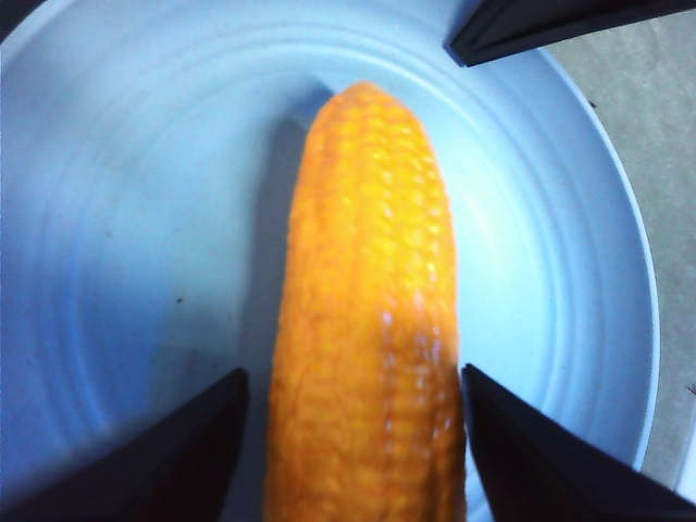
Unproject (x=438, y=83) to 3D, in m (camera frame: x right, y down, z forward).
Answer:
(0.030, -0.064, 0.178)

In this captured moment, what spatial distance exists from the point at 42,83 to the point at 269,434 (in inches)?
3.68

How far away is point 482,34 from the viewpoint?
0.537 feet

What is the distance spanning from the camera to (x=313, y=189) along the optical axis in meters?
0.128

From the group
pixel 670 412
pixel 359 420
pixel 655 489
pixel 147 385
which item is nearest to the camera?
pixel 655 489

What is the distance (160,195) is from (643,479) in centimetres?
12.5

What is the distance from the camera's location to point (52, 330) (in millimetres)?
115

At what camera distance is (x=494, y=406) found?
9.8 cm

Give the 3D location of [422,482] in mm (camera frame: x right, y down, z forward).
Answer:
(13, 45, 101)

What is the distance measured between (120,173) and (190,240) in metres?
0.025

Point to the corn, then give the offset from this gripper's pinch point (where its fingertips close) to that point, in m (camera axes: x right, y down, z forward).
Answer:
[363,306], offset (0.001, -0.020, -0.012)

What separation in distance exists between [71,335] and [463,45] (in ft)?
0.485

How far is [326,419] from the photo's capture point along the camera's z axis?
0.341 feet

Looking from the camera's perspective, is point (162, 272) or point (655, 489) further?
point (162, 272)

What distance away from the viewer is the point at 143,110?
0.430ft

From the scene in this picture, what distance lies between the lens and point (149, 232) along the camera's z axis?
0.436 feet

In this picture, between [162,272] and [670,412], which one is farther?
[670,412]

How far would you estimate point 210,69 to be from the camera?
0.142 metres
